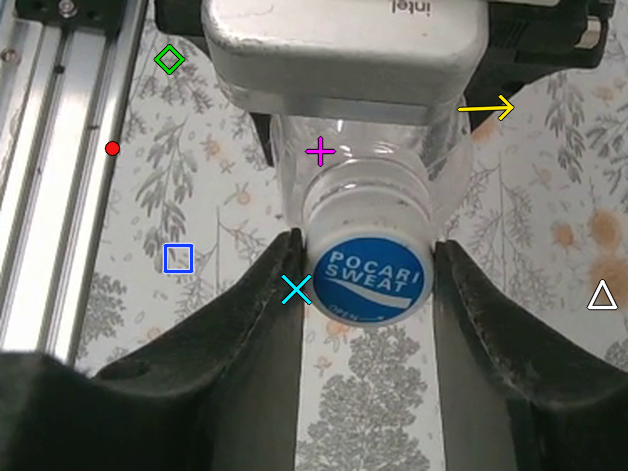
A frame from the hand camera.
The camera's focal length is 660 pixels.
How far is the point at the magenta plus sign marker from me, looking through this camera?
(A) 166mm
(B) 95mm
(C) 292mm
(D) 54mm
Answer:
(A)
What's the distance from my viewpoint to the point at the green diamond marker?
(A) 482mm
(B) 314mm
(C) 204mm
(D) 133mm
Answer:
(A)
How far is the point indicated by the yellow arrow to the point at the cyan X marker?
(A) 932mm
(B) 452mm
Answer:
(B)
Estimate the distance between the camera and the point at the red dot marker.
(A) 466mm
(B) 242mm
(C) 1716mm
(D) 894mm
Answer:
(A)
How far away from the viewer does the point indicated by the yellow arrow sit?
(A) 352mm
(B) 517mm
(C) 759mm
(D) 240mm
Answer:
(B)
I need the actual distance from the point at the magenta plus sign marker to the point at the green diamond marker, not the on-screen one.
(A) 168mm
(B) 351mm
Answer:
(B)
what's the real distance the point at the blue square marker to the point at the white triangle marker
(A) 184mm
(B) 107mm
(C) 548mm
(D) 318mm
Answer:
(D)
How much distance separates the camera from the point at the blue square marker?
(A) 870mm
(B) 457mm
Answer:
(B)
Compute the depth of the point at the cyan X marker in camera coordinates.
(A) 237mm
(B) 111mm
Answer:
(B)
